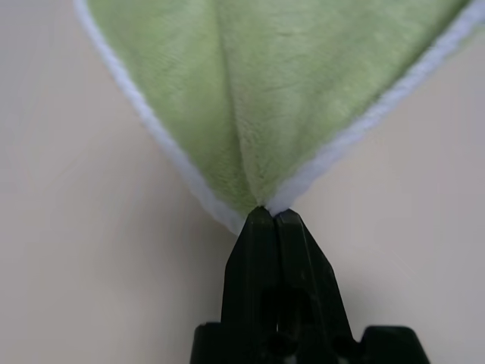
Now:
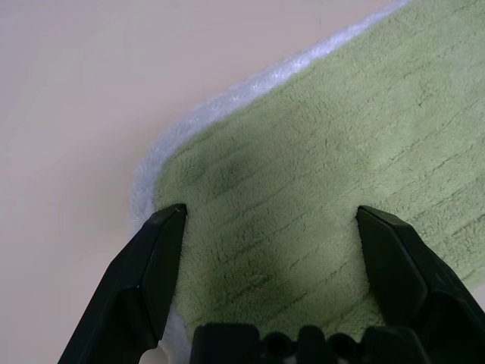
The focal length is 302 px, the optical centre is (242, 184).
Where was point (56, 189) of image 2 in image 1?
[86, 66]
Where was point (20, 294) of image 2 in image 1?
[86, 136]
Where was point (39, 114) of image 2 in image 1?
[54, 20]
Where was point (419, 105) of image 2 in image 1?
out of view
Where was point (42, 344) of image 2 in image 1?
[112, 159]
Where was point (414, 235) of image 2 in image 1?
on the gripper
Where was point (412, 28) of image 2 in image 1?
out of view
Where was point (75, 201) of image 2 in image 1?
[102, 69]
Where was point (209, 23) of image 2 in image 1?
out of view
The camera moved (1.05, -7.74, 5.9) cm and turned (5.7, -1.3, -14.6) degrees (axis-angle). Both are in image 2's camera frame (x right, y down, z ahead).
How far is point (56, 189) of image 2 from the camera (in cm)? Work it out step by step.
Same point in image 1: (86, 66)
Lens distortion: small
Corrected for the turn = (86, 66) rotated by (-5.7, 1.3, 14.6) degrees = (130, 68)
Shift in y = 68 - 189 = -121 px
Pixels from centre = 68 - 184 = -116 px
Depth = (focal length * move down - pixels from centre * move ahead) / shift = (302 * (-7.74) - (-116) * 5.9) / (-121) = (-2337.48 - (-684.4)) / (-121) = -1653.08 / (-121) = 13.7 cm
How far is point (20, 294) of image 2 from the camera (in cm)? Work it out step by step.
Same point in image 1: (86, 136)
Lens distortion: small
Corrected for the turn = (86, 136) rotated by (-5.7, 1.3, 14.6) degrees = (110, 131)
Shift in y = 131 - 294 = -163 px
Pixels from centre = 131 - 184 = -53 px
Depth = (focal length * move down - pixels from centre * move ahead) / shift = (302 * (-7.74) - (-53) * 5.9) / (-163) = (-2337.48 - (-312.7)) / (-163) = -2024.78 / (-163) = 12.4 cm
